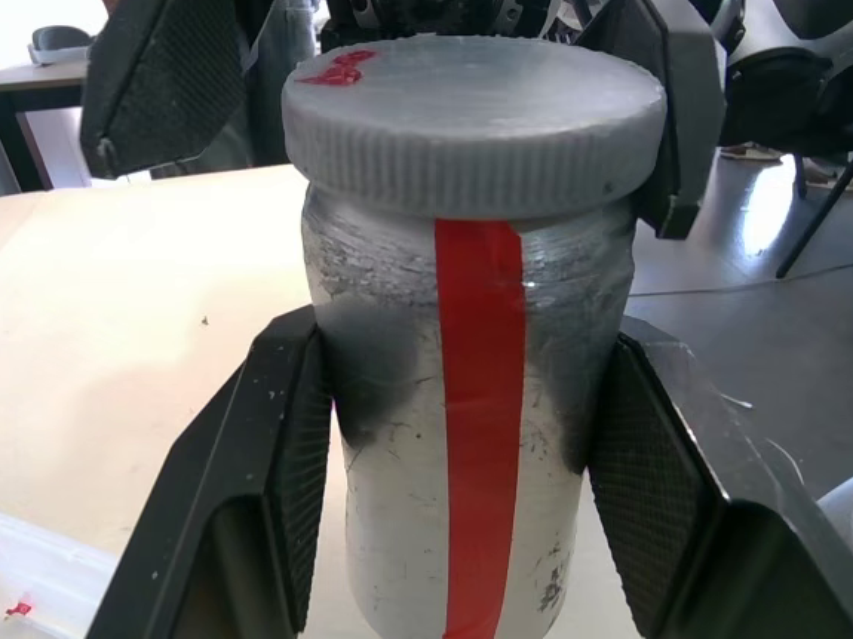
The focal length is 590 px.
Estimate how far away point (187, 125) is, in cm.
8.9
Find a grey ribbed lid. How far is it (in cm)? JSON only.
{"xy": [444, 126], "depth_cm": 5.8}
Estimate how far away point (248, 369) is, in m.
0.073
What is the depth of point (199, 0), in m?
0.087
